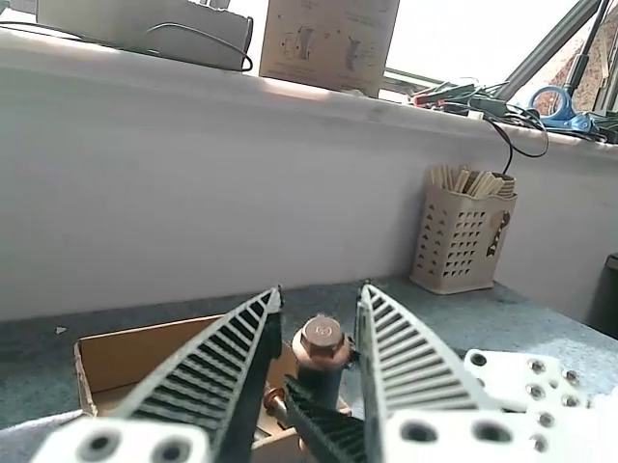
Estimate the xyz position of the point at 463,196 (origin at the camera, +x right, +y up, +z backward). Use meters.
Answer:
(0.215, 0.049, -0.611)

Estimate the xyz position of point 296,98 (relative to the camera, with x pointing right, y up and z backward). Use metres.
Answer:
(-0.014, 0.145, -0.478)

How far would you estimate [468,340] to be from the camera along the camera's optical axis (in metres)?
0.537

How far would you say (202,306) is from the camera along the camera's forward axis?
1.691ft

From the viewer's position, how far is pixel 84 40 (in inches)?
14.82

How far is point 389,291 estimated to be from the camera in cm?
64.0

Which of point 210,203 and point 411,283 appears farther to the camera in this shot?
point 411,283

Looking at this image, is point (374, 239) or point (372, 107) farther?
point (374, 239)

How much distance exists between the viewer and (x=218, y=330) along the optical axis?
4.18 inches

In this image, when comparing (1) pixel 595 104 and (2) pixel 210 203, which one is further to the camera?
(1) pixel 595 104

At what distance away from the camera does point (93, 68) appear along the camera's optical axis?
374mm

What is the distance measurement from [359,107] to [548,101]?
55.0 centimetres

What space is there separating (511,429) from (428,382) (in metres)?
0.017

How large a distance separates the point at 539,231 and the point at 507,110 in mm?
251

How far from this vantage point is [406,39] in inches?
40.88

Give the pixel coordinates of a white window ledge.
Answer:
(290, 96)

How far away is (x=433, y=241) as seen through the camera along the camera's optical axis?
0.657m

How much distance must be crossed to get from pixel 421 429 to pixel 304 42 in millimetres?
519
